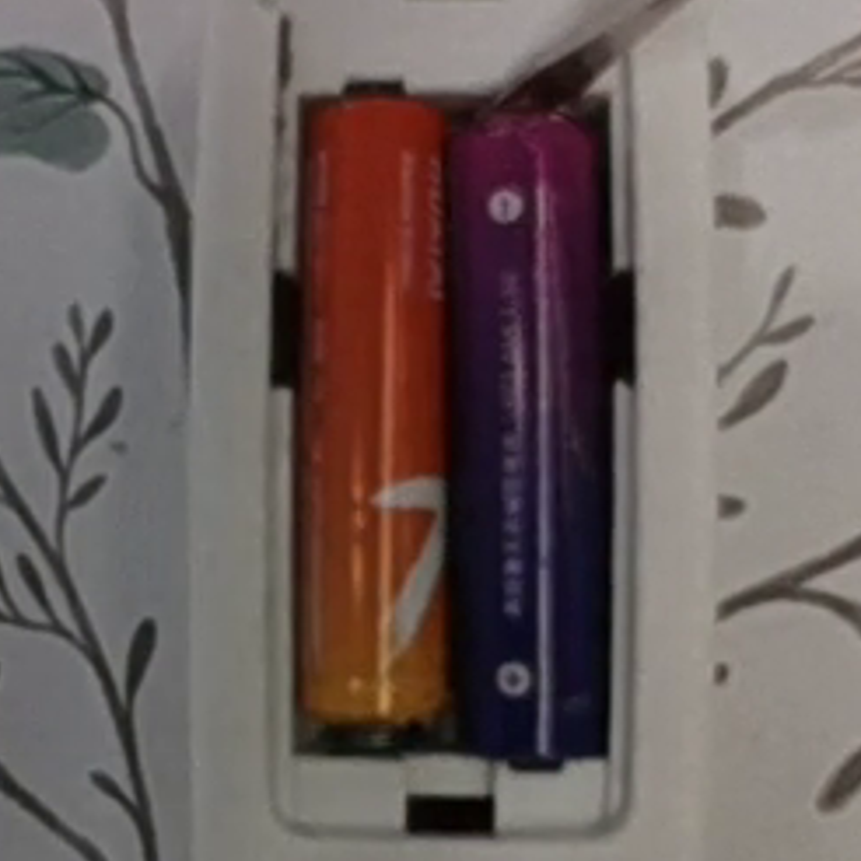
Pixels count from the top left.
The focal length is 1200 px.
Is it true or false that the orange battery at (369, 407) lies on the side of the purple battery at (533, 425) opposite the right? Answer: True.
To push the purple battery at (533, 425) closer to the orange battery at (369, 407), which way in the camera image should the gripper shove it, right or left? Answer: Left.
